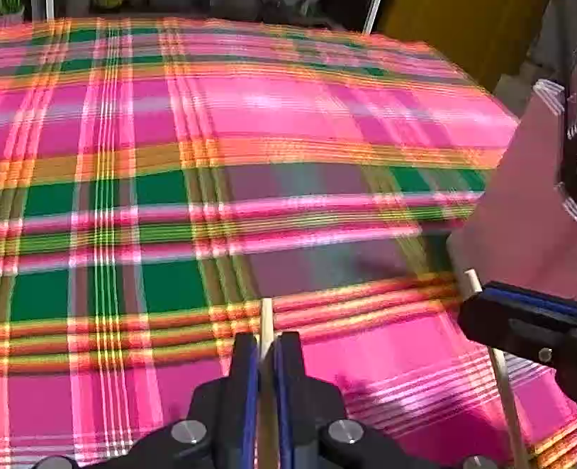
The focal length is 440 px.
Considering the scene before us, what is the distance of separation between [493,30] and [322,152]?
5.877 ft

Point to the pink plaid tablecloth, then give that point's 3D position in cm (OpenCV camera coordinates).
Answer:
[23, 242], at (-16.2, 0.5, 23.2)

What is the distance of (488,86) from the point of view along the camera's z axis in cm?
191.8

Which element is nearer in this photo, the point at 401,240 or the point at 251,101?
the point at 401,240

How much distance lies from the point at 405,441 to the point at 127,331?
156 millimetres

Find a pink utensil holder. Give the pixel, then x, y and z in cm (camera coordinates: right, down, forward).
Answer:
(540, 228), at (14.2, -0.3, 21.7)

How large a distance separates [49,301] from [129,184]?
101 mm

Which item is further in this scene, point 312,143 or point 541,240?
point 312,143

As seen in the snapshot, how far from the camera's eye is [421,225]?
32.5 centimetres

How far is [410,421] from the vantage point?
212 mm

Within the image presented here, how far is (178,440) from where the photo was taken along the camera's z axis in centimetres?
7.6

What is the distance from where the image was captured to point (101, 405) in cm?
18.4

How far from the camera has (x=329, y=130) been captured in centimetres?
37.8

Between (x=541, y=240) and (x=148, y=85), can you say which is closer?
(x=541, y=240)

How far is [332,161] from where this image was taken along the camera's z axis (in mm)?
347

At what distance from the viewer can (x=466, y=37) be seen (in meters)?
1.626

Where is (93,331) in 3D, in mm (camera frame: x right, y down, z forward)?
(-101, 51, 208)

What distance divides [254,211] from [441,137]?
24.5cm

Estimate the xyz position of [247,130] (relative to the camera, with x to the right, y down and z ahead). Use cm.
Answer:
(-3.3, -8.4, 34.6)
